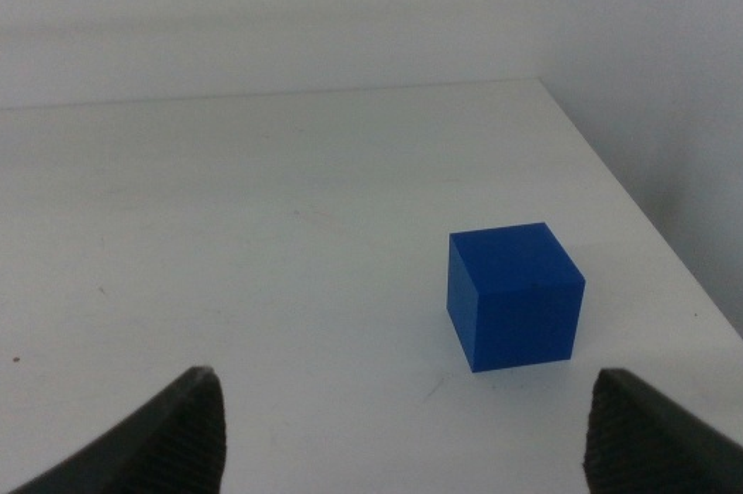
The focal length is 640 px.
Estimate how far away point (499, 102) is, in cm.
59.9
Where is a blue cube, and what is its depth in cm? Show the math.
Pixel: (517, 281)
Edge pixels: (507, 228), (523, 364)
Apparent span = sqrt((523 - 507)**2 + (364 - 228)**2) = 137 px
Actual span ~ 6.8 cm
Depth = focal length * actual span / apparent span = 640 * 6.8 / 137 = 31.8 cm
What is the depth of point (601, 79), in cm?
65.2
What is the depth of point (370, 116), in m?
0.57
